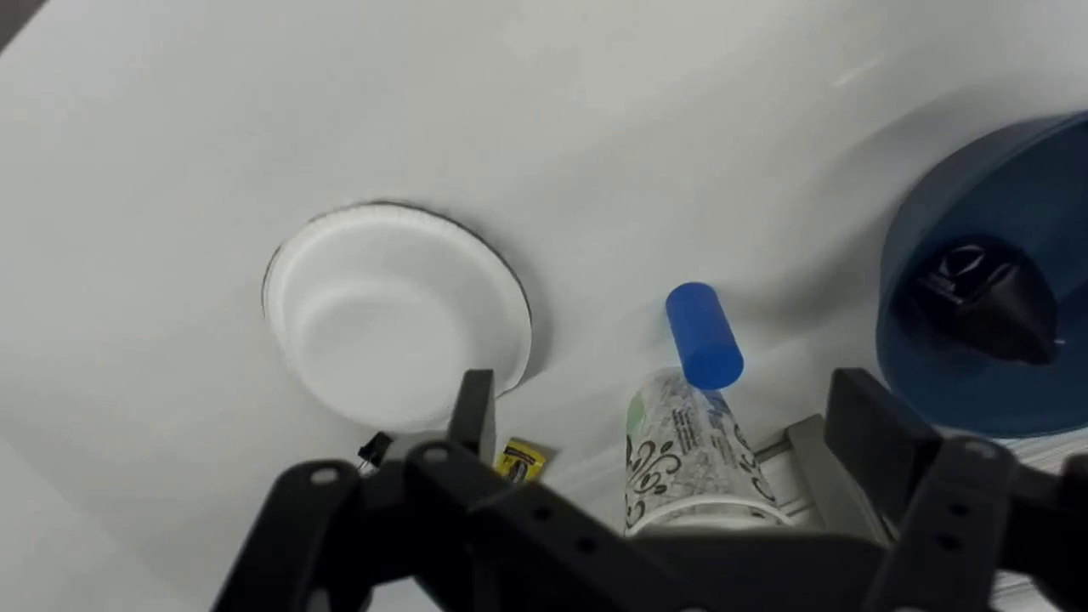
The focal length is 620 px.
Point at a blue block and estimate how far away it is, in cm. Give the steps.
Location: (704, 336)
Opposite edges: (675, 347), (729, 325)
Size in pixels = √((729 - 675)² + (347 - 325)²) = 58 px
Actual size ≈ 2.9 cm
Depth = focal length · actual size / size in pixels = 620 · 2.9 / 58 = 31.0 cm
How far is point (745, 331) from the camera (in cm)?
36.7
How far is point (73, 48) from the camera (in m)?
0.288
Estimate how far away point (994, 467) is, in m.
0.109
